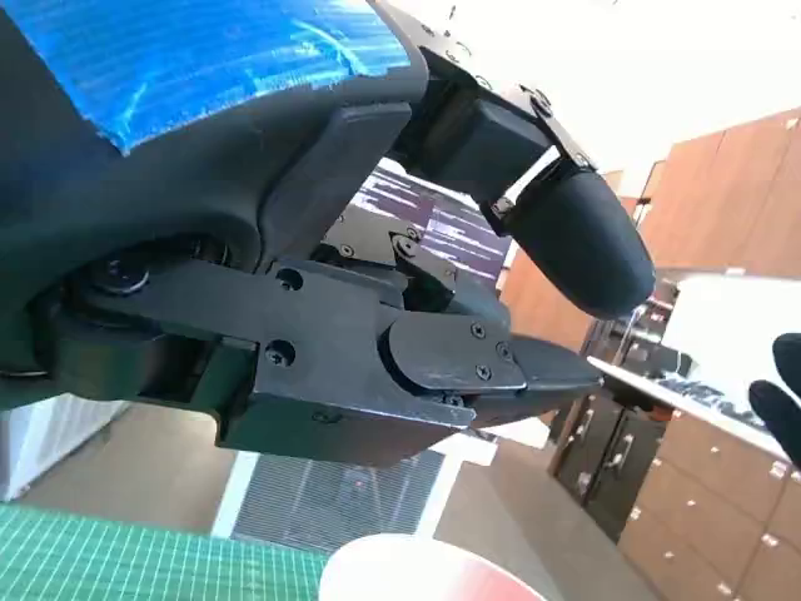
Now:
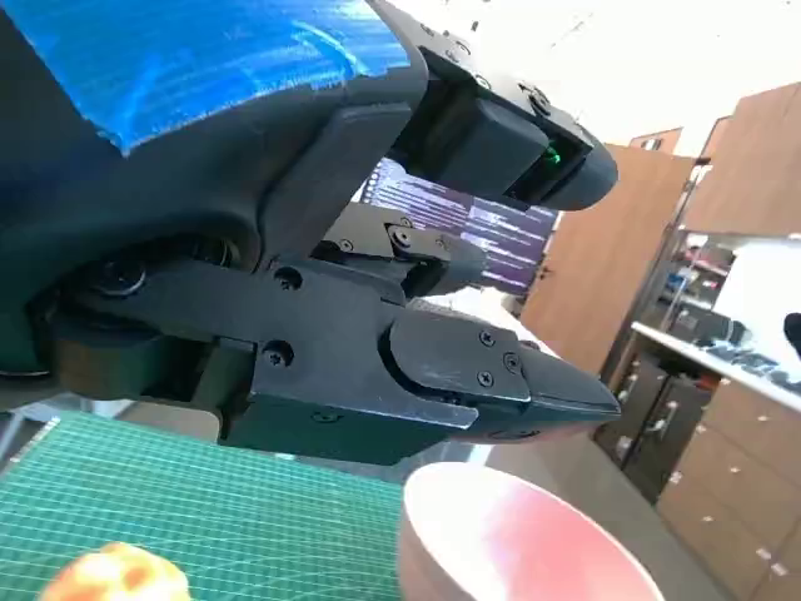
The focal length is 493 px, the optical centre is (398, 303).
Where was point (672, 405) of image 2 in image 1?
[628, 438]
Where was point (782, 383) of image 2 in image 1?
[730, 414]
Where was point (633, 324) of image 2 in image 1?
[588, 358]
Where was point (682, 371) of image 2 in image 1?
[636, 404]
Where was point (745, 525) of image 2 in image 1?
[705, 560]
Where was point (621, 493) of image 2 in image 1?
[583, 532]
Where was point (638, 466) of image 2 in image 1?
[599, 502]
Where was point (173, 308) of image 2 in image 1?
on the gripper
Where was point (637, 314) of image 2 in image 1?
[591, 349]
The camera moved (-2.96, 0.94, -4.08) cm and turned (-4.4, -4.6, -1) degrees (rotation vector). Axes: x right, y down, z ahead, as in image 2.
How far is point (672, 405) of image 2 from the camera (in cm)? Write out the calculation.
Match in image 1: (628, 438)
Lens distortion: small
With the camera's turn undone = (628, 438) rotated by (4.4, 4.6, 1) degrees = (671, 407)
Disparity in y = 407 − 405 = 2 px, too small to triangulate
Estimated depth ≈ 263.0 cm
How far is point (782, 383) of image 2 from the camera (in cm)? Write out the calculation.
Match in image 1: (730, 414)
Lens distortion: small
With the camera's turn undone = (730, 414) rotated by (4.4, 4.6, 1) degrees = (783, 387)
Disparity in y = 387 − 383 = 4 px, too small to triangulate
Estimated depth ≈ 220.1 cm
